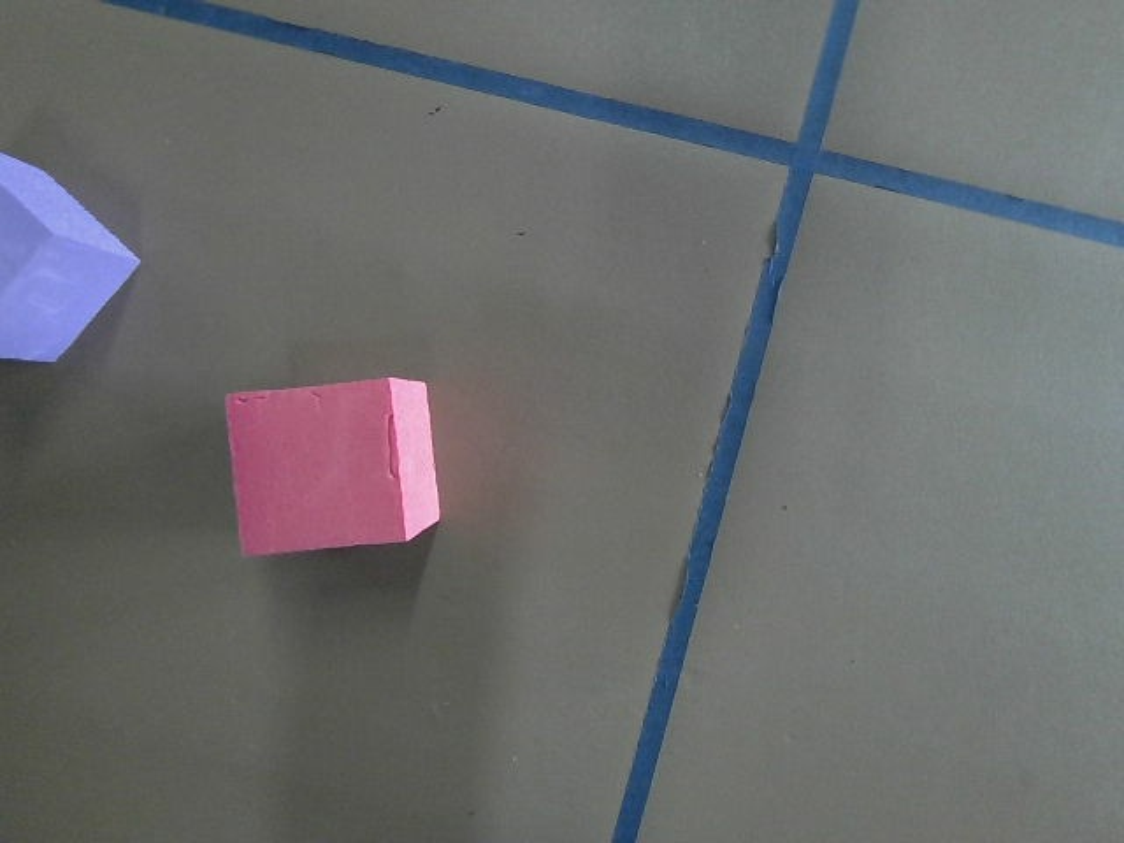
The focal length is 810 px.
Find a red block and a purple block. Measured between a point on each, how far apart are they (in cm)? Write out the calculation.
Red block: pixel (334, 461), depth ≈ 29.3 cm
Purple block: pixel (64, 264), depth ≈ 31.8 cm
Gap across the image ≈ 13.7 cm
Depth gap = 31.8 - 29.3 = 2.5 cm
Total distance = √(gap across the image² + depth gap²) = √(13.7² + 2.5²) = 13.9 cm
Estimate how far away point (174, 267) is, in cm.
35.9
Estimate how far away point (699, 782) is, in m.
0.359
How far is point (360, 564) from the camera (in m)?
0.360
